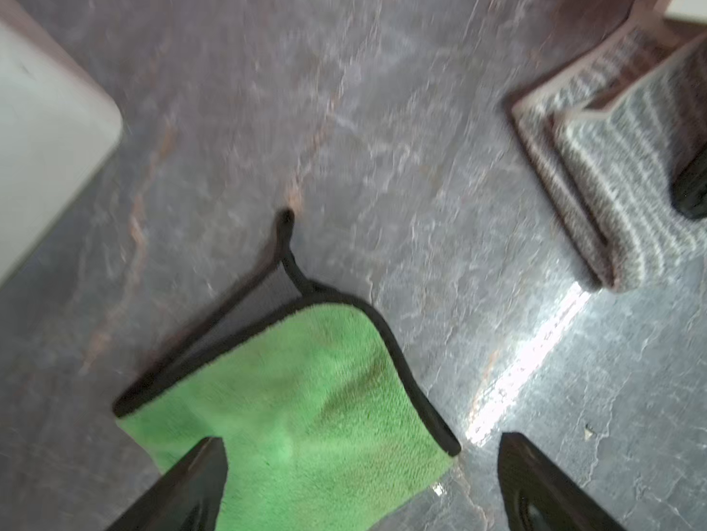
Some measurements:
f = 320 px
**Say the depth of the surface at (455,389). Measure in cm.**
~21.4 centimeters

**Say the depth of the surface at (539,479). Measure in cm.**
~7.3 centimeters

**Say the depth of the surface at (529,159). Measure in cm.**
~21.9 centimeters

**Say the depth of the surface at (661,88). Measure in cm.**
~20.8 centimeters

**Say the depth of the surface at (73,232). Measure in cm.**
~23.5 centimeters

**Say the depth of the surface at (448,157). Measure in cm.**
~22.3 centimeters

